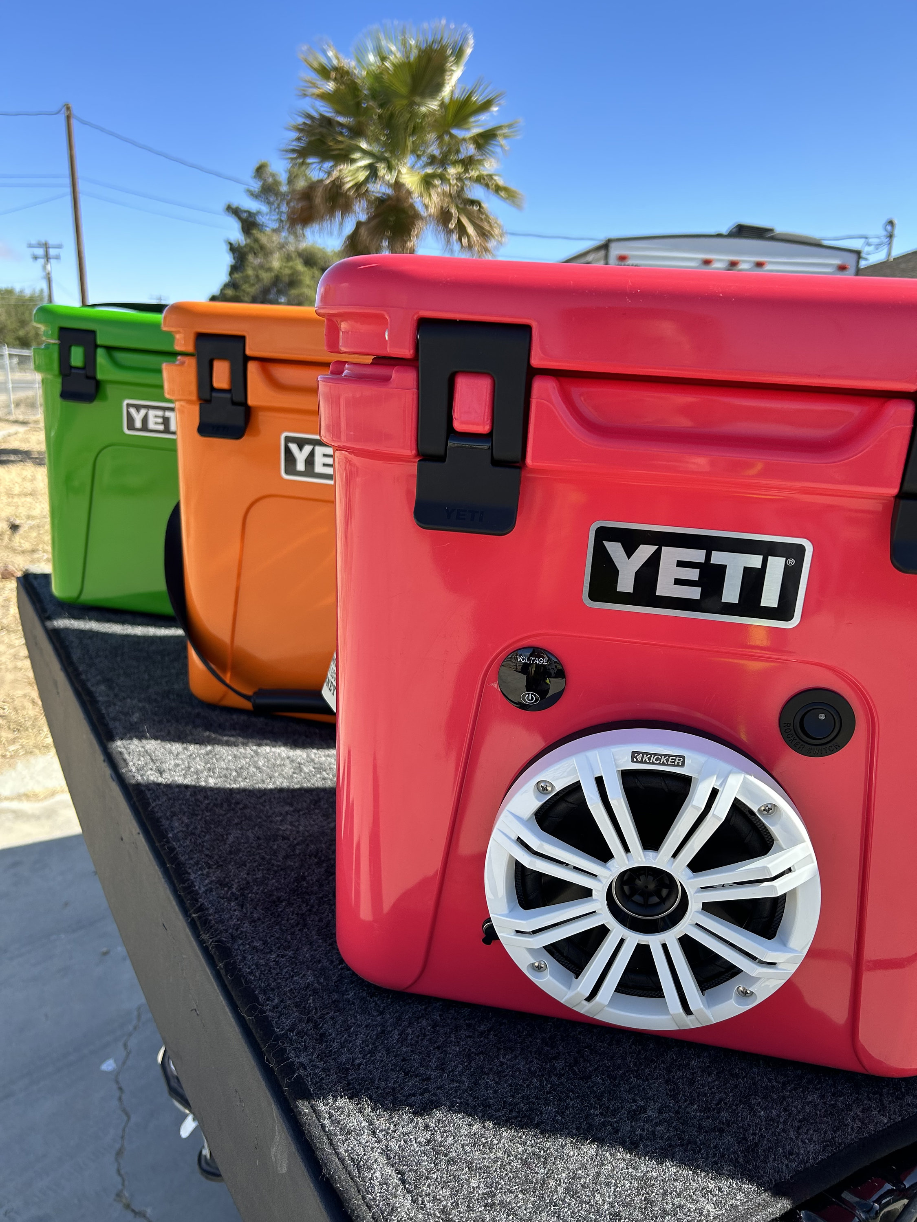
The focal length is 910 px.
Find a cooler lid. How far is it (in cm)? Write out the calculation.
Position in the image: (254, 326)
Opposite edges: (163, 315), (324, 339)
Apparent size = √((324 − 163)² + (339 − 315)²) = 163 px
Real size ≈ 15.4 cm
Depth = focal length × real size ÷ apparent size = 910 × 15.4 ÷ 163 = 86.0 cm
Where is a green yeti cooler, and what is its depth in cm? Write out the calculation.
Position in the image: (108, 453)
Opposite edges: (100, 307), (115, 605)
Apparent size = √((115 − 100)² + (605 − 307)²) = 298 px
Real size ≈ 39.9 cm
Depth = focal length × real size ÷ apparent size = 910 × 39.9 ÷ 298 = 121.8 cm
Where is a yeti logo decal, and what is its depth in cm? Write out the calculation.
Position in the image: (696, 573)
Opposite edges: (586, 563), (803, 583)
Apparent size = √((803 − 586)² + (583 − 563)²) = 218 px
Real size ≈ 12.9 cm
Depth = focal length × real size ÷ apparent size = 910 × 12.9 ÷ 218 = 53.8 cm
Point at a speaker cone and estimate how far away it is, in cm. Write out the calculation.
Position in the image: (652, 879)
Opposite edges: (490, 837), (816, 923)
Apparent size = √((816 − 490)² + (923 − 837)²) = 337 px
Real size ≈ 20.7 cm
Depth = focal length × real size ÷ apparent size = 910 × 20.7 ÷ 337 = 55.9 cm
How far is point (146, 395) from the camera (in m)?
1.18
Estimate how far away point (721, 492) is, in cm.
52.7
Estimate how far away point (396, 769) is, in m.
0.60
